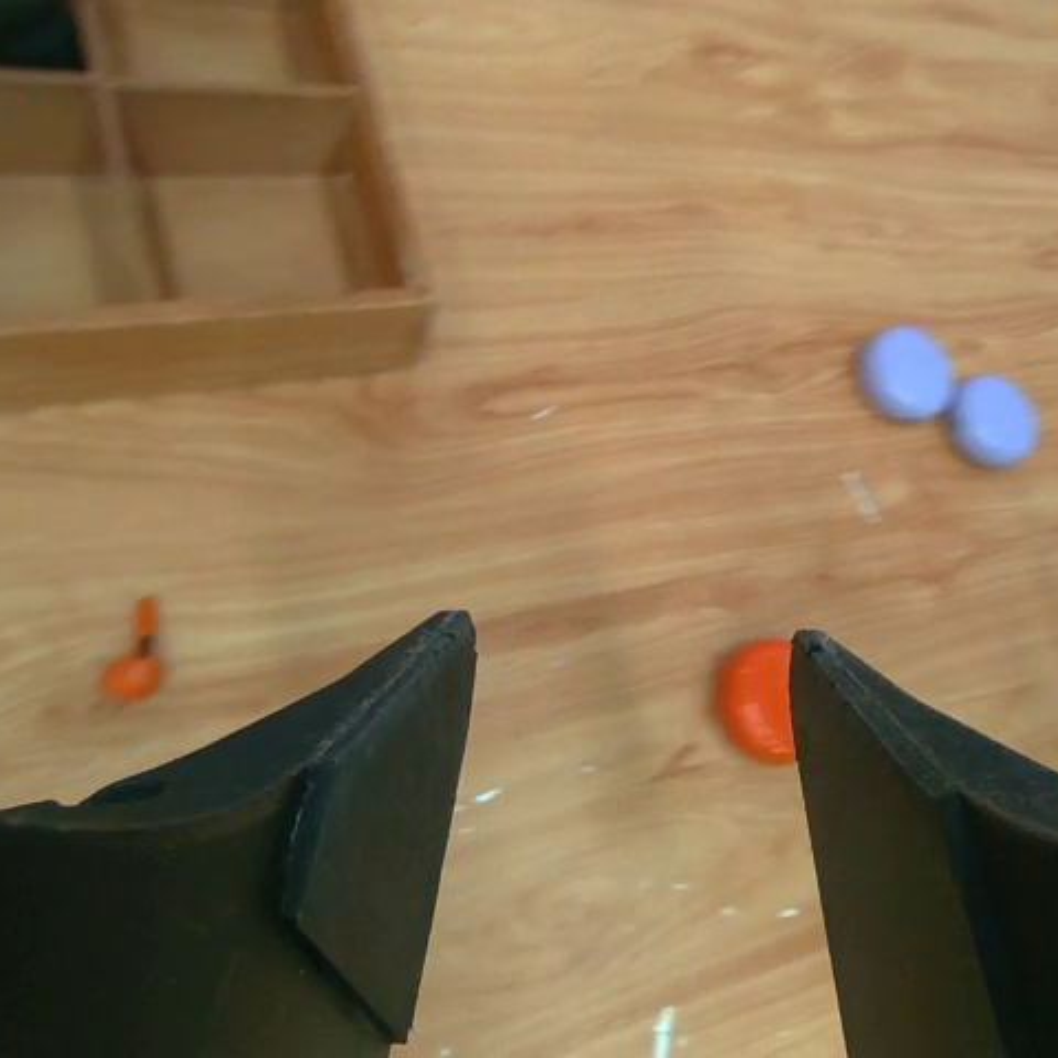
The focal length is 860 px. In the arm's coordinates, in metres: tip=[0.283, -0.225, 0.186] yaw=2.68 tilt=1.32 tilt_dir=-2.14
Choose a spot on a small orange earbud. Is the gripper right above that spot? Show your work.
Small orange earbud: pixel (135, 677)
Where the gripper would land: (439, 775)
Error right in the picture ≈ -0.097 m
Error up in the picture ≈ 0.018 m
Picture right, in the arm's axes = (cos(yaw), sin(yaw)) = (cos(2.68), sin(2.68)) = (-0.895, 0.445)
Picture up, in the arm's axes = (-sin(yaw), cos(yaw)) = (-0.445, -0.895)
Move = error right × picture right + error up × picture up = -0.097 × (-0.895, 0.445) + 0.018 × (-0.445, -0.895) = (0.079, -0.059) m
New position = tip + move = (0.283, -0.225) + (0.079, -0.059) = (0.362, -0.284) m
Distance to move = √(0.079² + (-0.059)²) = 0.099 m
Lined up (within 0.02 m)? 0.099 ≥ 0.02, so no
